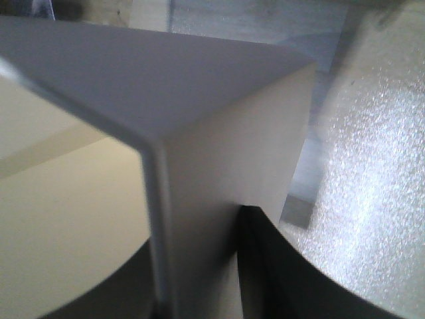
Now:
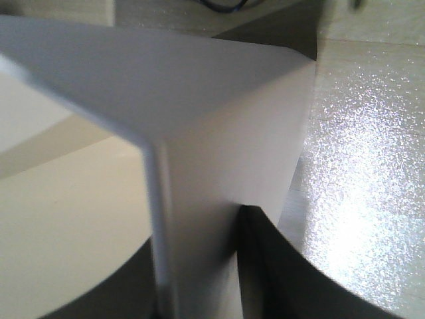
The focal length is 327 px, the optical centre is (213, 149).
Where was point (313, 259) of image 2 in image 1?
[341, 142]
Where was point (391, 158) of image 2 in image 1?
out of view
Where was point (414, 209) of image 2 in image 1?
out of view
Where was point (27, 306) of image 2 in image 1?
out of view
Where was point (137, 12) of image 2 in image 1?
out of view
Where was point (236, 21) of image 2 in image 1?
out of view
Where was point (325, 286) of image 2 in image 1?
on the gripper
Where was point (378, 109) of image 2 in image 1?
out of view
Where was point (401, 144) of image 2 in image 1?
out of view
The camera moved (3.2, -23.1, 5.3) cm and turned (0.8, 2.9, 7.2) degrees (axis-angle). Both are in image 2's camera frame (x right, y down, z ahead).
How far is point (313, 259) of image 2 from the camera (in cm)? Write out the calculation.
Match in image 1: (341, 142)
Lens distortion: small
Without the rotation = (341, 142) rotated by (-0.8, -2.9, -7.2) degrees = (321, 132)
Parallax in y = 132 - 259 = -127 px
Pixels from centre = 132 - 149 = -17 px
Depth = (focal length · move down - pixels from centre · move ahead) / parallax = (327 · (-23.1) - (-17) · 5.3) / (-127) = (-7553.7 - (-90.1)) / (-127) = -7463.6 / (-127) = 58.8 cm
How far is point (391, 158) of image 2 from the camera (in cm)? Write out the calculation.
Match in image 1: out of view, so can't triangulate
Depth ≈ 53.3 cm
